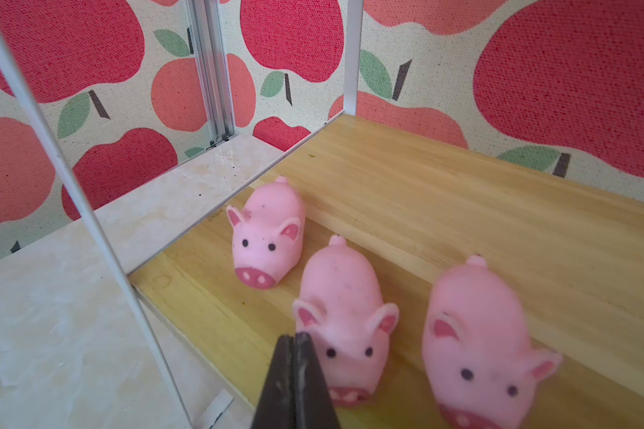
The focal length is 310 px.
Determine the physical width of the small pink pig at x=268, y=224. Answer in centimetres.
That'd be about 3 cm.
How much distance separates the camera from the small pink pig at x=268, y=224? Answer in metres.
The small pink pig at x=268, y=224 sits about 0.13 m away.
